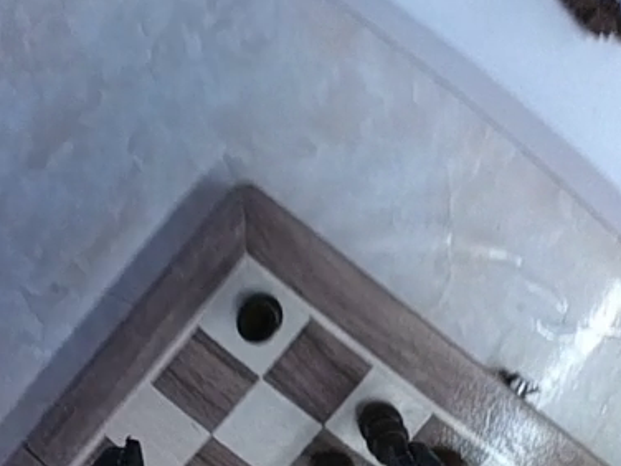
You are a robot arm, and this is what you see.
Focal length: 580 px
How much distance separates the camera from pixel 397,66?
Roughly 252mm.
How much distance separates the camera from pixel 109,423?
Roughly 212mm.
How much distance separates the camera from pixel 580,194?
Roughly 249mm.
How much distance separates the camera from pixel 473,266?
Roughly 247mm.
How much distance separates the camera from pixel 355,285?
Roughly 220mm.
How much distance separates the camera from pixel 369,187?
Roughly 248mm.
